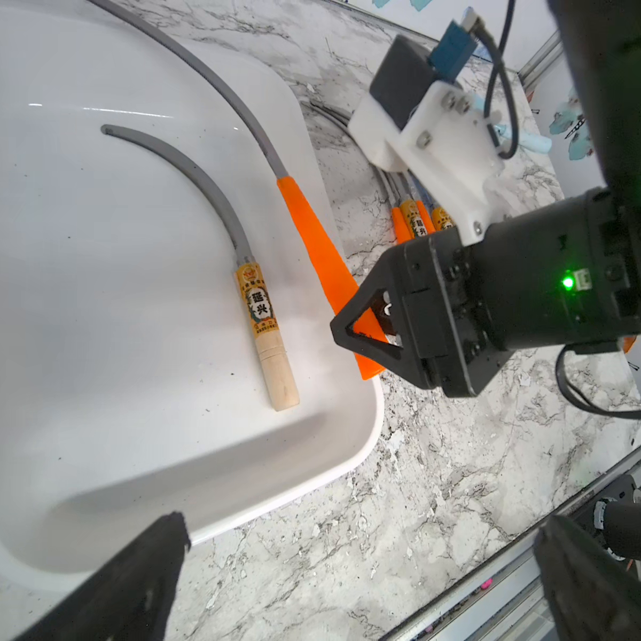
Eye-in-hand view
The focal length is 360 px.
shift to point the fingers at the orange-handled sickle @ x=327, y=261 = 1.6 centimeters left / 2.0 centimeters up
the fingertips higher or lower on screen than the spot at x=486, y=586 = higher
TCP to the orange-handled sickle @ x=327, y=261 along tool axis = 15.4 centimeters
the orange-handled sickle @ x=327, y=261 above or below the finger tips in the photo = above
